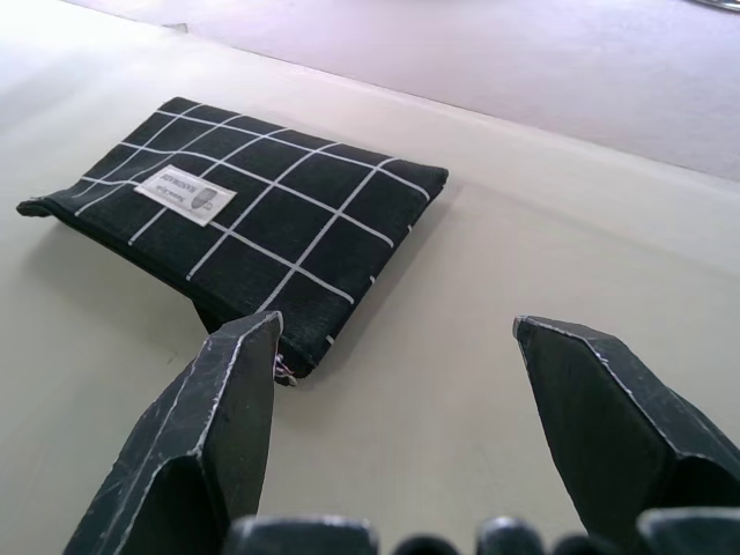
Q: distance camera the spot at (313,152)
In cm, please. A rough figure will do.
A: 25
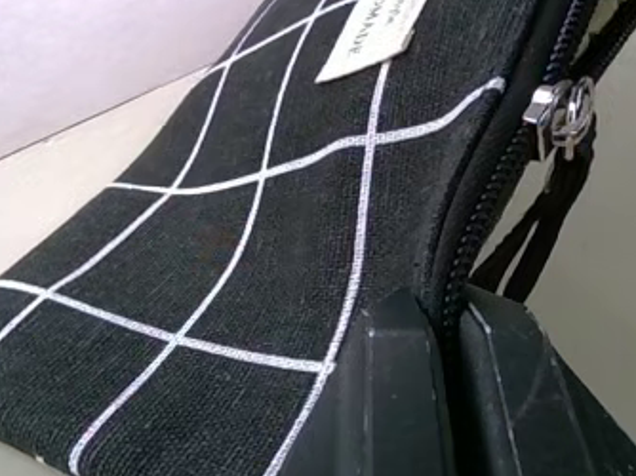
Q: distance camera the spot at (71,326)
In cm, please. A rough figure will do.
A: 15
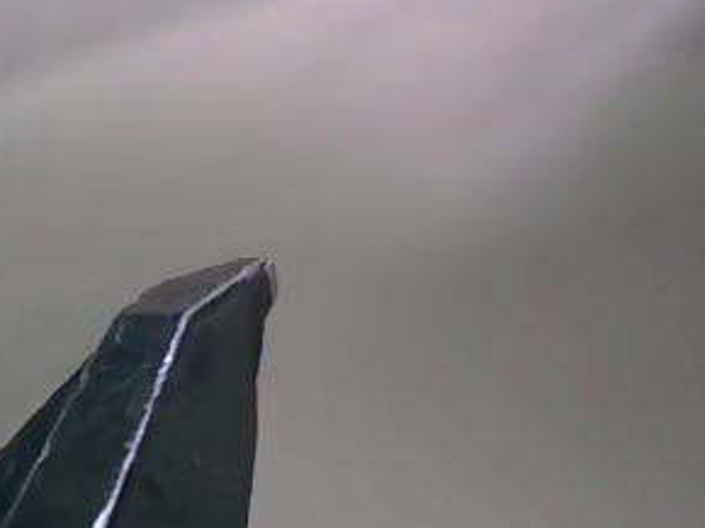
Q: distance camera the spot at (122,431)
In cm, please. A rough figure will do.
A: 7
